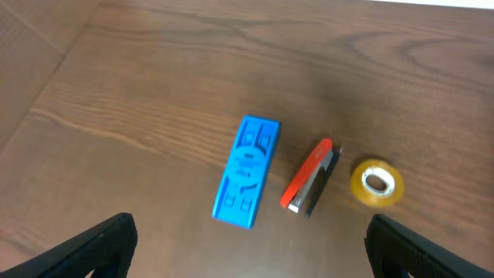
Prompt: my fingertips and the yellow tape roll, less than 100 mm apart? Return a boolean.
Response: false

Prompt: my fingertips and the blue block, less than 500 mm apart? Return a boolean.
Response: true

